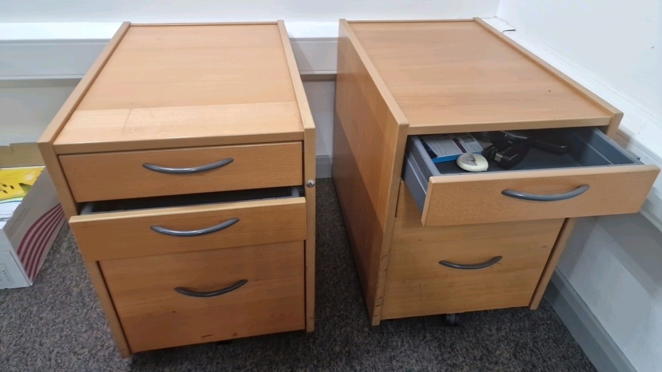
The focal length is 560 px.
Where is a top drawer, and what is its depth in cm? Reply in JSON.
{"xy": [531, 183], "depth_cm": 97.5}
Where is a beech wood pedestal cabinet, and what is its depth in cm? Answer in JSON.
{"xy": [192, 183], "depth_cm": 102.9}
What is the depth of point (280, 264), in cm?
115.2
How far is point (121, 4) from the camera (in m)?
1.50
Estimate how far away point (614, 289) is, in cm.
126.5
